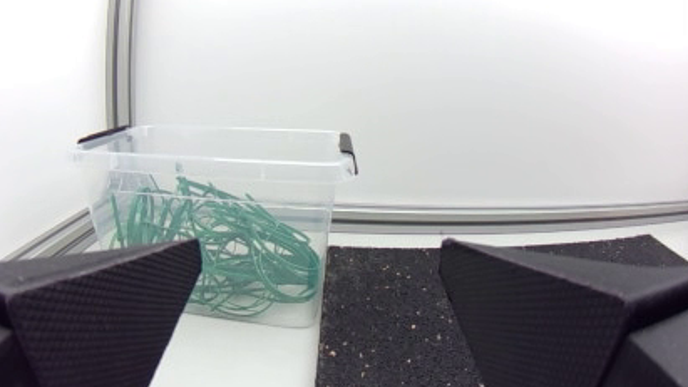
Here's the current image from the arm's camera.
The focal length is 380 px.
whether pixel (7, 98) is farther from the viewer than pixel (474, 216)
A) Yes
B) No
B
So how far away from us is pixel (74, 227) in this picture?
A) 1277 millimetres
B) 443 millimetres
C) 752 millimetres
B
Depth of the bin at (220, 216) from the viewer?
A) 196 millimetres
B) 74 millimetres
C) 319 millimetres
D) 120 millimetres
C
depth of pixel (469, 34)
A) 320 millimetres
B) 571 millimetres
B
Checking: how far is the bin at (220, 216) from pixel (7, 98)?
A) 652 millimetres
B) 1313 millimetres
C) 2648 millimetres
D) 323 millimetres
D
If I drew a straight line from pixel (9, 235) to pixel (74, 227), how long would it be?
A) 113 millimetres
B) 315 millimetres
C) 189 millimetres
A
Tell me if pixel (200, 287) is nearer to the camera than 500 millimetres.
A) No
B) Yes
B
